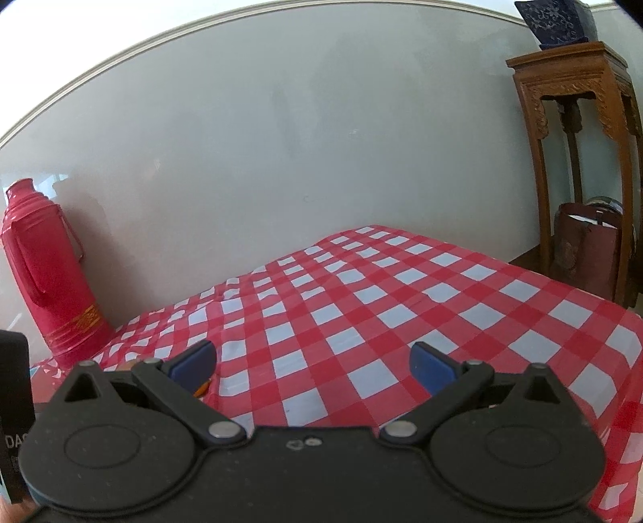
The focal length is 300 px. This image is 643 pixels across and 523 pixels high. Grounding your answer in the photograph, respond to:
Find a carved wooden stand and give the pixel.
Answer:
[575,161]

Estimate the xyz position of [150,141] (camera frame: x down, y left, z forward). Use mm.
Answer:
(-254, 315, 476)

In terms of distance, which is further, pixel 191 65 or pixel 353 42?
pixel 353 42

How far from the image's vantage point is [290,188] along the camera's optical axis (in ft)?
1.87

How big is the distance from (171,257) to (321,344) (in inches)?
15.85

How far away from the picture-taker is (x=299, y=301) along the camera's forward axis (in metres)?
0.38

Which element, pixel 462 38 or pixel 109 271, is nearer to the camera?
pixel 109 271

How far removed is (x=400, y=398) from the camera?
0.18m

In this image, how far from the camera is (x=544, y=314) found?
0.19 m

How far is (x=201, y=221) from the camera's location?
54.3 cm

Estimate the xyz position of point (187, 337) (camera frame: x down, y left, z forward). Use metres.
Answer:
(0.090, 0.175, 0.385)

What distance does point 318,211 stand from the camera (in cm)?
59.5

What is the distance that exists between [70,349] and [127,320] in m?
0.17

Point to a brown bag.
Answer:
(587,250)

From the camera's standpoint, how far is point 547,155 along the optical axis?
690 mm

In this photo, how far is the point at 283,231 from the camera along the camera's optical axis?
23.10 inches

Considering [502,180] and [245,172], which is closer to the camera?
[245,172]

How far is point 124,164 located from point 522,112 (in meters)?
1.07

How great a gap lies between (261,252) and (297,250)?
74 mm
